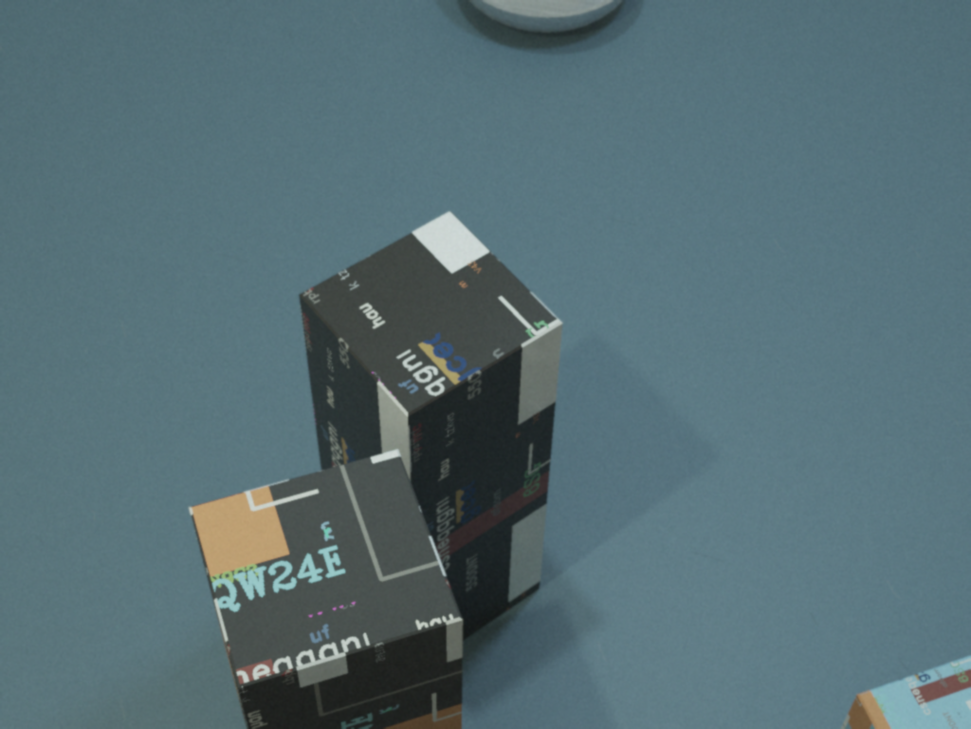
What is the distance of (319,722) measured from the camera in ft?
1.681

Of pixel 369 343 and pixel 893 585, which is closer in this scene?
pixel 369 343

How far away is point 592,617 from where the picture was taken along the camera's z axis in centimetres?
71.3

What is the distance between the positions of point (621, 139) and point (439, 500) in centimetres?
36.6

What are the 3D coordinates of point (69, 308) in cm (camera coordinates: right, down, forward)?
(-21.8, -3.0, 81.7)

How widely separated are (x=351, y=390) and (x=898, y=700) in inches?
9.32

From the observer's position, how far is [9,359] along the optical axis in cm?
79.6

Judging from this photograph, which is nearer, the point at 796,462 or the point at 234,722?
the point at 234,722

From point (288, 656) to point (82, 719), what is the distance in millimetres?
239

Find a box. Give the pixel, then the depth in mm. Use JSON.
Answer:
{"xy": [445, 400], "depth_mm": 546}

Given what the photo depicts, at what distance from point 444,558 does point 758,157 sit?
0.368 meters

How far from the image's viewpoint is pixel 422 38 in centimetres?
94.7

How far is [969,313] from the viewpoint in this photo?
82.3cm

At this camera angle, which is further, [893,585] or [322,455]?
[893,585]

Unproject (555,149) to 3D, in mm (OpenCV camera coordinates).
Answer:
(40, -123, 892)

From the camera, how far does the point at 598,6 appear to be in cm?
91.7

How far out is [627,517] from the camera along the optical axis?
2.444 ft

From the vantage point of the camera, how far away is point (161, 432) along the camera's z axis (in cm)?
77.0
